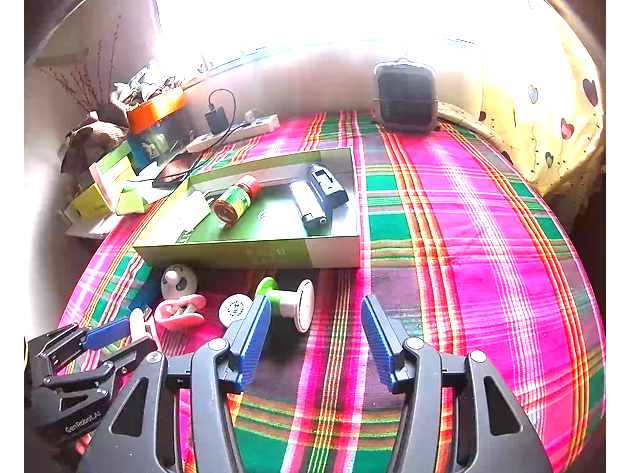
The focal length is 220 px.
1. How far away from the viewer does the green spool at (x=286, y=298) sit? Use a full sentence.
The green spool at (x=286, y=298) has a depth from the camera of 13.4 centimetres.
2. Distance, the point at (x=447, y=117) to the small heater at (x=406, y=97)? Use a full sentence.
The straight-line distance between the point at (x=447, y=117) and the small heater at (x=406, y=97) is 16.5 centimetres.
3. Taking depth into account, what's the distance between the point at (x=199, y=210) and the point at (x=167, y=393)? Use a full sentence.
The Euclidean distance from the point at (x=199, y=210) to the point at (x=167, y=393) measures 23.0 centimetres.
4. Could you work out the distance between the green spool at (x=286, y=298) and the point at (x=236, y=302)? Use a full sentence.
The 3D distance between the green spool at (x=286, y=298) and the point at (x=236, y=302) comes to 4.0 centimetres.
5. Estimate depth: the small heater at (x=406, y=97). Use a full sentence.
The z-distance from the camera to the small heater at (x=406, y=97) is 29.8 centimetres.
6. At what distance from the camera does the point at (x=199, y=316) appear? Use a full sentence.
In this image, the depth of the point at (x=199, y=316) is roughly 14.9 centimetres.
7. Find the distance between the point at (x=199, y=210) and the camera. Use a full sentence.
The point at (x=199, y=210) is at a depth of 24.2 centimetres.
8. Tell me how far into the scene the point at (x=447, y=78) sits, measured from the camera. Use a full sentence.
By my estimate, the point at (x=447, y=78) is 37.1 centimetres from the camera.
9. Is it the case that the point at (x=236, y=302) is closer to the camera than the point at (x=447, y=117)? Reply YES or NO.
YES
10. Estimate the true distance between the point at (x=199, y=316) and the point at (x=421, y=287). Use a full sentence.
The segment joining the point at (x=199, y=316) and the point at (x=421, y=287) has a length of 16.8 centimetres.
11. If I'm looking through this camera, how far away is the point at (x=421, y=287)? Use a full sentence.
The point at (x=421, y=287) appears at a camera distance of 14.6 centimetres.
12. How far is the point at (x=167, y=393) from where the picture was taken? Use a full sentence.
Looking through the camera, the point at (x=167, y=393) is about 5.1 centimetres away.
